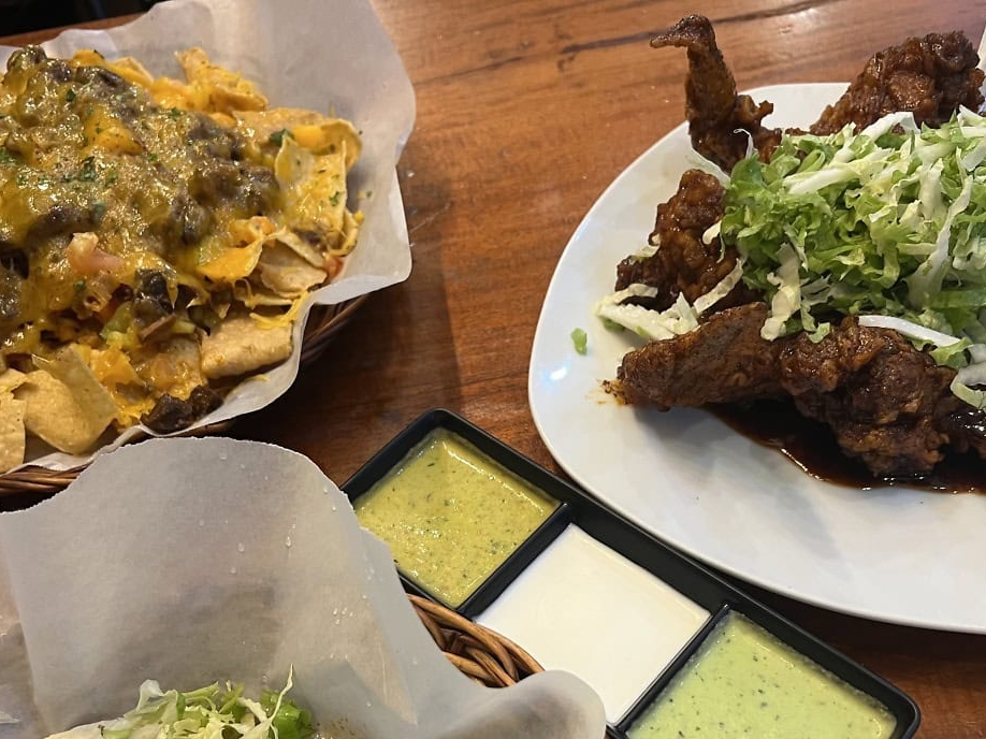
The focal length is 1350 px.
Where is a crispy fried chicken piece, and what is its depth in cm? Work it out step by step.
Pixel: (817, 381)
Edges: (636, 349), (951, 410)
Size in the image = sqrt((951 - 636)^2 + (410 - 349)^2) = 321 px
Real size: about 9.7 cm
Distance = focal length * real size / size in the image = 1350 * 9.7 / 321 = 40.8 cm
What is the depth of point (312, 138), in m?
0.492
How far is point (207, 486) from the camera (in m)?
0.337
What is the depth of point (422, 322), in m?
0.473
